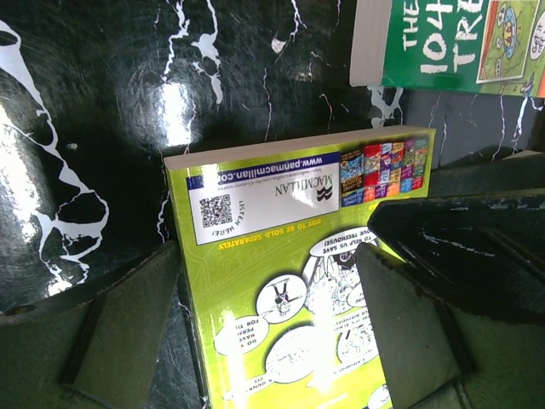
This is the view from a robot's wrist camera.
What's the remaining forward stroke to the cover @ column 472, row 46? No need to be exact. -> 8 cm
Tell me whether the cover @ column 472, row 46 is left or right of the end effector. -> right
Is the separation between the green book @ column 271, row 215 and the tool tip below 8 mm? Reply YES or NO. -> NO
